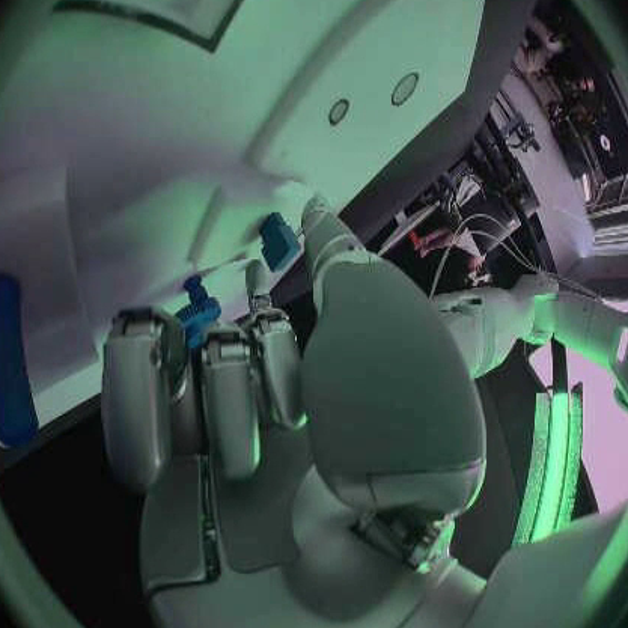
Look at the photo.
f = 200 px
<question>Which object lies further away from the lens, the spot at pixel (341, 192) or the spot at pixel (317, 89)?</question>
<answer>the spot at pixel (341, 192)</answer>
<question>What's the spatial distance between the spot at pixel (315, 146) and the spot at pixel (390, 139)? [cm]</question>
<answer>around 8.7 cm</answer>
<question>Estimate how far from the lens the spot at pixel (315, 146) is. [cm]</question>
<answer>around 9.6 cm</answer>
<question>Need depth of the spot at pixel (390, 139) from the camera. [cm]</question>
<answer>around 13.7 cm</answer>
